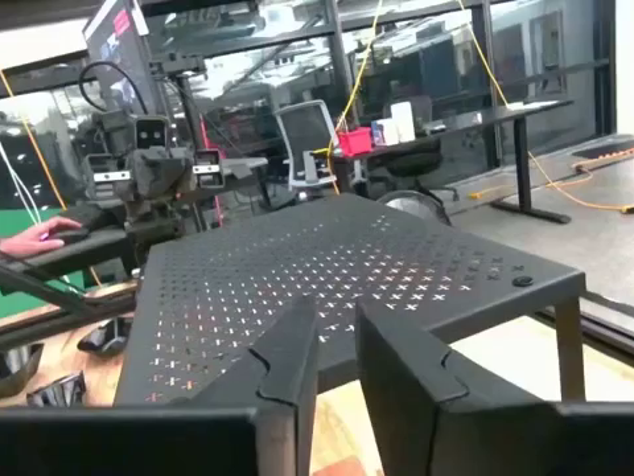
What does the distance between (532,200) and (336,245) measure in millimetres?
3693

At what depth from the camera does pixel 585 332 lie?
16.26 inches

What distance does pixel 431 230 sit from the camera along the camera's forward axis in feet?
1.02

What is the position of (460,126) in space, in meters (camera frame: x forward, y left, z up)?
(2.731, -0.902, 0.705)

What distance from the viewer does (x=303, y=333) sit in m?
0.08

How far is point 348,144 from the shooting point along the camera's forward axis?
2613mm

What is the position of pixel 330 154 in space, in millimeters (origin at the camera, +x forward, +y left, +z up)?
(2738, -86, 535)

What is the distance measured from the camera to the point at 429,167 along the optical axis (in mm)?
3672

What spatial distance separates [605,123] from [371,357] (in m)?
5.57

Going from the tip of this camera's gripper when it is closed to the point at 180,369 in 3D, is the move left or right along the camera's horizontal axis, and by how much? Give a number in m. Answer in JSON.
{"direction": "left", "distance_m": 0.071}

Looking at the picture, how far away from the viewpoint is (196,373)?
193 millimetres

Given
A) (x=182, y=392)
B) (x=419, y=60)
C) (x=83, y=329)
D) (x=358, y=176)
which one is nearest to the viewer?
(x=182, y=392)

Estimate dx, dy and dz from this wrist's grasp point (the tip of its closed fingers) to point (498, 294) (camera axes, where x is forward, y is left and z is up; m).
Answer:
(0.099, -0.081, -0.008)

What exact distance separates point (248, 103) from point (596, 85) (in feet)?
11.81

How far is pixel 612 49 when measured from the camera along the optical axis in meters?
4.29

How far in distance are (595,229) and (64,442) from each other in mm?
3331

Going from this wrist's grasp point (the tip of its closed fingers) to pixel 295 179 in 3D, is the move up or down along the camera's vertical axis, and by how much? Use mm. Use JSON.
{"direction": "up", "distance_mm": 454}

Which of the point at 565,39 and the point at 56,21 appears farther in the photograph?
the point at 565,39

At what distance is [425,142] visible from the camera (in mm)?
2613

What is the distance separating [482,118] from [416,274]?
2.86 metres

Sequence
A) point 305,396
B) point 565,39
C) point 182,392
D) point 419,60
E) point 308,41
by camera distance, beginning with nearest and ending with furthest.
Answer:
point 305,396 < point 182,392 < point 308,41 < point 419,60 < point 565,39

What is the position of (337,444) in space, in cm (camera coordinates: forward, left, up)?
(33.9, -1.6, -16.4)

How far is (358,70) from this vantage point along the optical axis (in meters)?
3.79

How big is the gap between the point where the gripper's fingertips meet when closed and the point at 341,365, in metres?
0.08

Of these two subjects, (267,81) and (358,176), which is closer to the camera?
(358,176)

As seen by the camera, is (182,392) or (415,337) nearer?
(415,337)

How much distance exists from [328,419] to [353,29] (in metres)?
3.90
